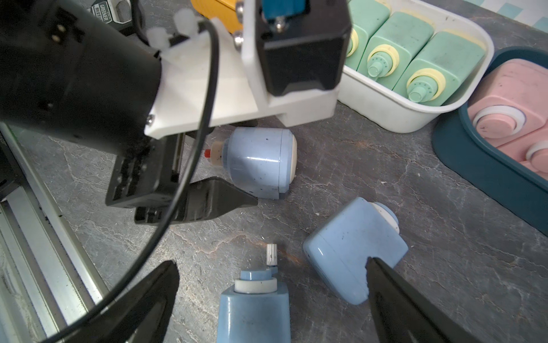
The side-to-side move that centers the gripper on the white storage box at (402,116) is 6.2 in right.
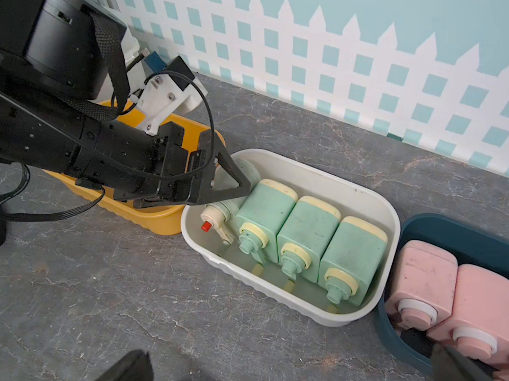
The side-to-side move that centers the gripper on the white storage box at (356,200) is 3.5 in right.
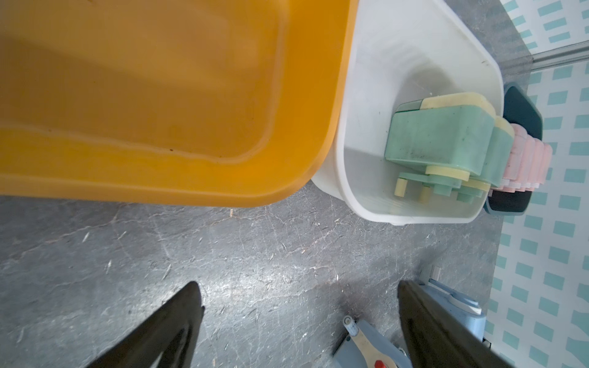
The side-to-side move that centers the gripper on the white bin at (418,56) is 5.0 in right.
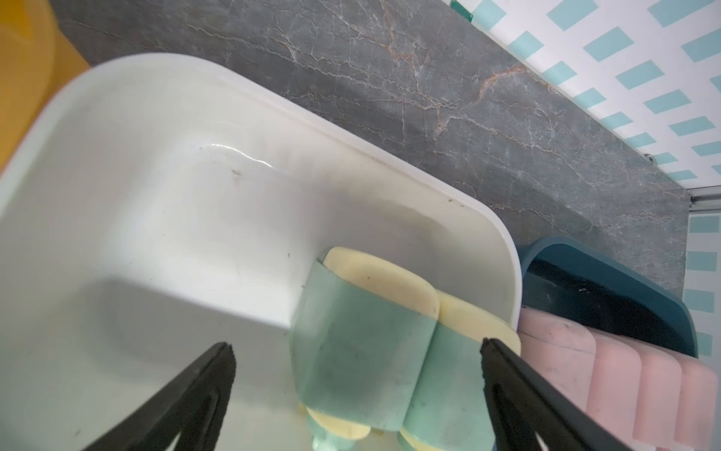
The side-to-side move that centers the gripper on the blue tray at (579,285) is 9.4 in right.
